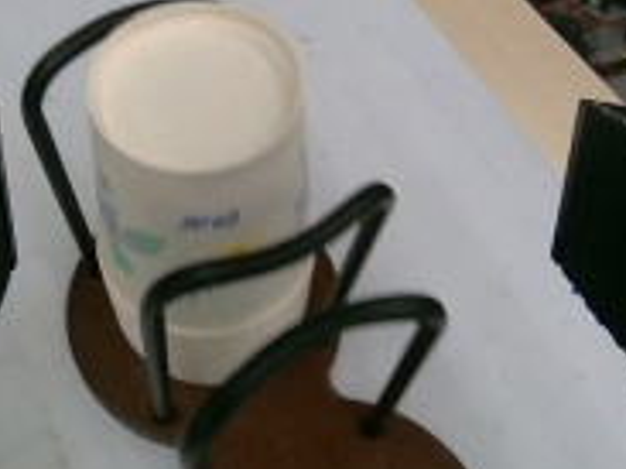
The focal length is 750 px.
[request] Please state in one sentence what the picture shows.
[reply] The picture shows a whitish cylindrical container standing in a brown-based holder with dark curved rods, on a pale surface.
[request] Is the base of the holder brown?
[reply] Yes, it is brown.
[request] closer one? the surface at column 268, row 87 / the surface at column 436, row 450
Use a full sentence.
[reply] In the comparison between the surface at column 268, row 87 and the surface at column 436, row 450, the closer to the camera is the surface at column 268, row 87.
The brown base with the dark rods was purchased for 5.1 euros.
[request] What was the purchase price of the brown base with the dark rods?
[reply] 5.1 euros.
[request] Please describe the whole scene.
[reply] A pale cylindrical container with faint coloured markings stands on a brown base fitted with dark, bent rods. The base rests on a light bluish-white surface, with a beige strip towards the upper right. Dark gripper parts are visible at the left and right edges of the view.
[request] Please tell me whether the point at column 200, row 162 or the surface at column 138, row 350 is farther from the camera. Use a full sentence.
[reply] Depth comparison of the point at column 200, row 162 and the surface at column 138, row 350: the farther is the surface at column 138, row 350.
